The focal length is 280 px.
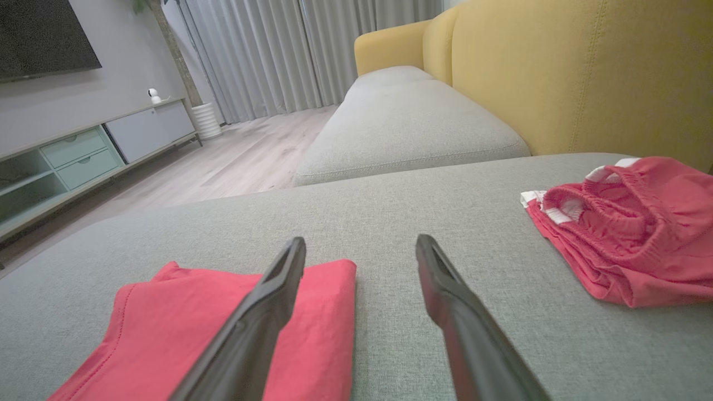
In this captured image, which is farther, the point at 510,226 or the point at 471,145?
the point at 471,145

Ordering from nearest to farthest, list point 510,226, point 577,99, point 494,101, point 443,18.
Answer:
point 510,226
point 577,99
point 494,101
point 443,18

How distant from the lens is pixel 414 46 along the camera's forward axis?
2.371 metres

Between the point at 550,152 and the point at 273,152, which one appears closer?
the point at 550,152

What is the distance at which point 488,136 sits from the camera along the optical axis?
1.954 ft

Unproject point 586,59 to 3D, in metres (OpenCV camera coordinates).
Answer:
(0.380, -0.269, 0.435)

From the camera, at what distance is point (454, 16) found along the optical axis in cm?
130.8

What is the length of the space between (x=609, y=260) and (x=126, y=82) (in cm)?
342.2

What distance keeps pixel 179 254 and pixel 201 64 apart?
4175 millimetres

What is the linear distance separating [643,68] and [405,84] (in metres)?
1.102

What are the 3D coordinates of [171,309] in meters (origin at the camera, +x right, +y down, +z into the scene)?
(-0.142, 0.067, 0.207)

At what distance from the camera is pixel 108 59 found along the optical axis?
2247 mm

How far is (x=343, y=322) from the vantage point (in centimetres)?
18.6

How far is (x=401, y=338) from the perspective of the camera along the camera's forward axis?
0.633 feet

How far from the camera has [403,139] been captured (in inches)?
25.24

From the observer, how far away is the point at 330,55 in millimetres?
3280

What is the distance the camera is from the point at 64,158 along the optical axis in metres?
1.636

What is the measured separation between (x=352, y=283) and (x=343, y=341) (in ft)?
0.169

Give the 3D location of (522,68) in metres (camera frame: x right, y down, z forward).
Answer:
(0.383, -0.357, 0.622)

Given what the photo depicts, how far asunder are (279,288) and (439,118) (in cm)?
72.6

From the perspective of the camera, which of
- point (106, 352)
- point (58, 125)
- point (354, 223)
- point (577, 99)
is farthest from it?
point (58, 125)

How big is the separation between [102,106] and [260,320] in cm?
310.4

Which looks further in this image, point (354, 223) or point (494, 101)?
point (494, 101)
